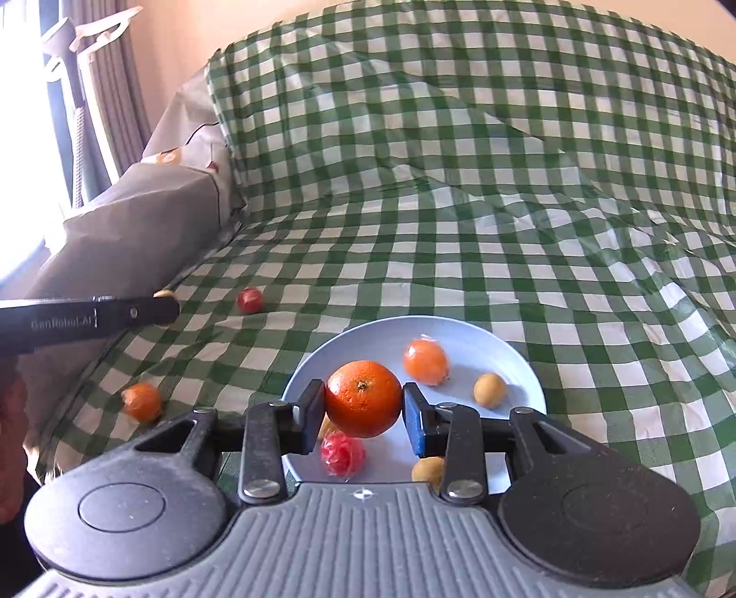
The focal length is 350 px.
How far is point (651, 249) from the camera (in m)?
0.359
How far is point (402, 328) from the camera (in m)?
0.320
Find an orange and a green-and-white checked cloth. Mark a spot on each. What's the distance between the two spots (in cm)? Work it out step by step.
Orange: at (361, 393), depth ≈ 13.3 cm
Green-and-white checked cloth: at (525, 171), depth ≈ 51.6 cm
Difference across the image ≈ 38.9 cm
Depth difference = 51.6 - 13.3 = 38.3 cm
Distance = sqrt(difference across the image^2 + depth difference^2) = sqrt(38.9^2 + 38.3^2) = 54.6 cm
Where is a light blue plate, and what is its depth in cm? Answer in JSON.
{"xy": [474, 352], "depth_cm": 29.2}
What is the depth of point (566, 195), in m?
0.490
